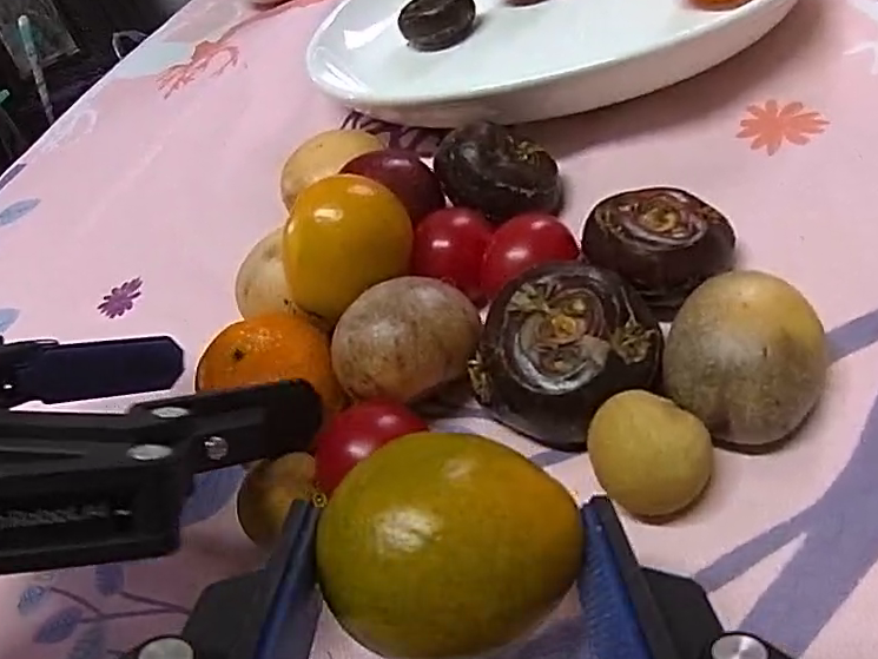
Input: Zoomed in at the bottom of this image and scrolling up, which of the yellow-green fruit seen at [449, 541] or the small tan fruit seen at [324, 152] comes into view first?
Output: the yellow-green fruit
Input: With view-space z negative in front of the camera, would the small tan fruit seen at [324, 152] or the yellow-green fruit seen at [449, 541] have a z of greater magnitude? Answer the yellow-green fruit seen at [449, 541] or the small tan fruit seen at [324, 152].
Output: the small tan fruit
